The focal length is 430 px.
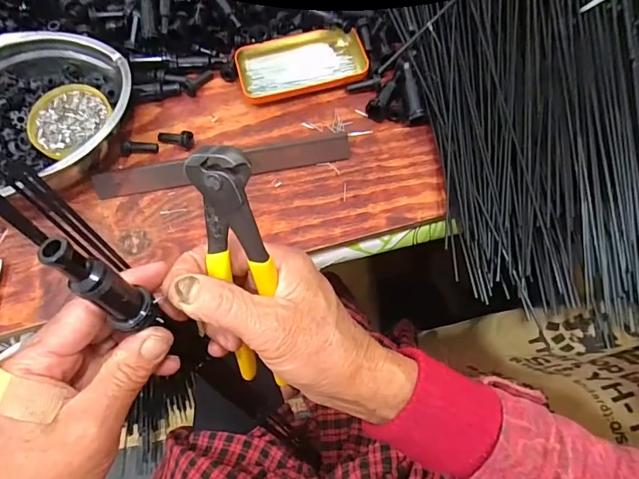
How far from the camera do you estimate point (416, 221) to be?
43.6cm

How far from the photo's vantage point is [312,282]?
241 mm

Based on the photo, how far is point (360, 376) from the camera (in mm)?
234

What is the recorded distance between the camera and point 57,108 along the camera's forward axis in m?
0.45

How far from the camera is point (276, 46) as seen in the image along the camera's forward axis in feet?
1.67

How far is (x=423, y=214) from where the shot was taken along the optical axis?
17.28 inches

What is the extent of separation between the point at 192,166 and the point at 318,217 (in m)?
0.24

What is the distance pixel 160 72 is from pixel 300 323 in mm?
403

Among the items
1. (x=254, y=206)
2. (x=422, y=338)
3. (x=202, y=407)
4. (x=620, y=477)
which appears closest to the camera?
(x=620, y=477)

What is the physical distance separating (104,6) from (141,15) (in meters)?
0.05

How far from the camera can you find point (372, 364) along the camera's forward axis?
0.782ft

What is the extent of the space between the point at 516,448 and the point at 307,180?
0.30 metres

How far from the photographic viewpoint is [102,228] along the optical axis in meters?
0.43

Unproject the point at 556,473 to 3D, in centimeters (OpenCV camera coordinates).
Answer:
(13.2, 13.1, 24.9)

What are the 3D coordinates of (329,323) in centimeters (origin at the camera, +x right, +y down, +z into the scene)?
(0.5, 4.5, 23.1)

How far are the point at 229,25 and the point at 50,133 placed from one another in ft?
0.79

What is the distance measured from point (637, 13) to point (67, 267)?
0.55 m

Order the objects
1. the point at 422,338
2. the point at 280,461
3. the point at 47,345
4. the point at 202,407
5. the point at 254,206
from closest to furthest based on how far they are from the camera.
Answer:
the point at 47,345 → the point at 254,206 → the point at 280,461 → the point at 202,407 → the point at 422,338

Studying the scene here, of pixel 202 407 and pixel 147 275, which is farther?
pixel 202 407

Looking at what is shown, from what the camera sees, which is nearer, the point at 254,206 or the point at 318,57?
the point at 254,206

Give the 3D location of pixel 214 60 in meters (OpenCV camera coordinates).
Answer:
(-0.126, -0.214, 0.512)

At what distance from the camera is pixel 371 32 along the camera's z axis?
509 millimetres
